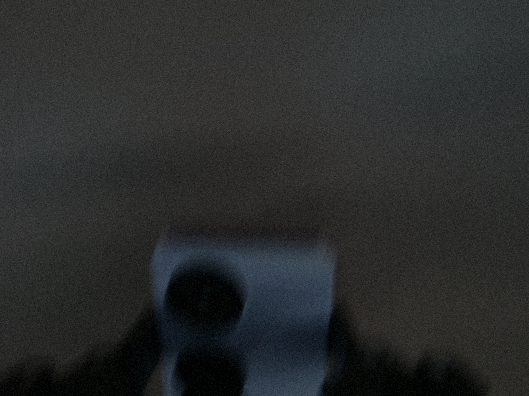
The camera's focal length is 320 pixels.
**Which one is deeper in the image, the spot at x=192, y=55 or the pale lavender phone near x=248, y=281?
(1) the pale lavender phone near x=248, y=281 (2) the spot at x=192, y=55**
2

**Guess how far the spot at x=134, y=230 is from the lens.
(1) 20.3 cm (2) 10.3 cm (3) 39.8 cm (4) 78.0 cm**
1

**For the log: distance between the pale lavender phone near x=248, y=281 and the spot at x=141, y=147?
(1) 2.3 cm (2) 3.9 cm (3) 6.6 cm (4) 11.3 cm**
4

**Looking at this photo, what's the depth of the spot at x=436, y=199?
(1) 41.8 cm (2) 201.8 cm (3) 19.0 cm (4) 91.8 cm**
3

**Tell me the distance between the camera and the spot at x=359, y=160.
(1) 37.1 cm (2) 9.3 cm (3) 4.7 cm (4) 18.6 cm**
4

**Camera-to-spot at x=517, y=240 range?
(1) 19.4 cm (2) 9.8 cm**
1

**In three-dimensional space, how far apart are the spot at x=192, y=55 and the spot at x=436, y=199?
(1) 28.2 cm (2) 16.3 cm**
2

